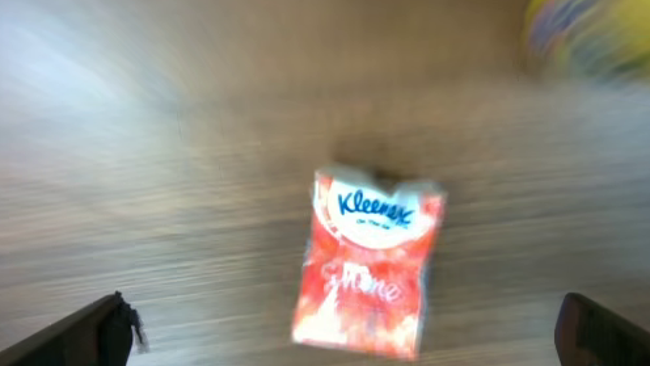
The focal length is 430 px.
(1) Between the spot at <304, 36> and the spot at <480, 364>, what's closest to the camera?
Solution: The spot at <304, 36>
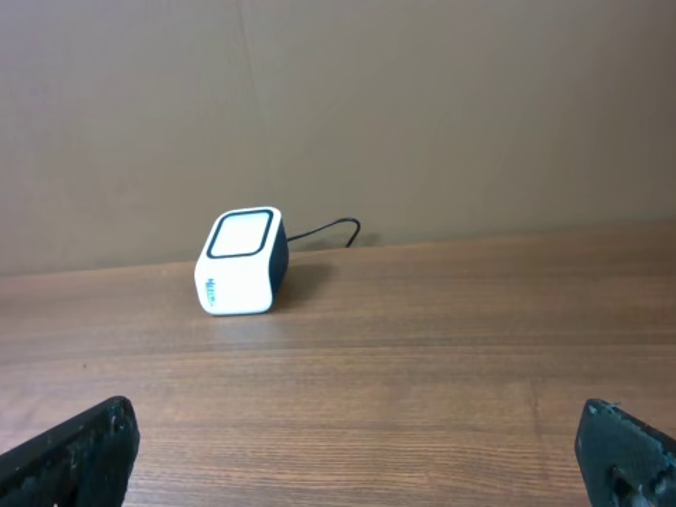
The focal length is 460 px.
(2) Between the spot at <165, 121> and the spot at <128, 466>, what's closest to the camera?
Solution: The spot at <128, 466>
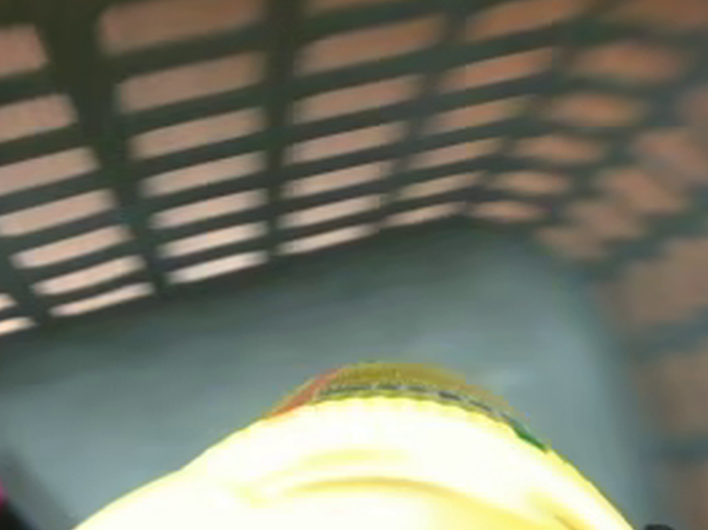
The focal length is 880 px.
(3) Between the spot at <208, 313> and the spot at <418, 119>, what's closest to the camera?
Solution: The spot at <418, 119>
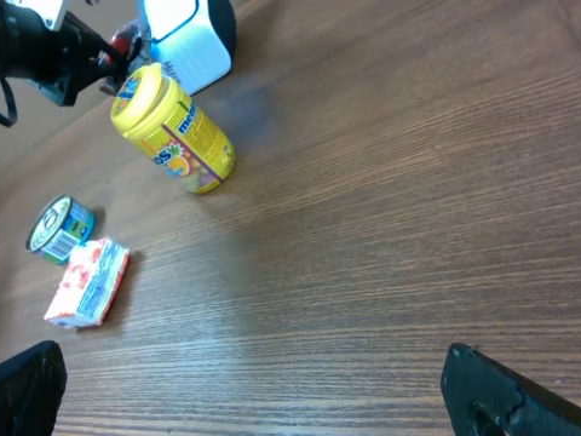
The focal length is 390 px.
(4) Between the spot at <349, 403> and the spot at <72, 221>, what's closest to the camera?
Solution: The spot at <349, 403>
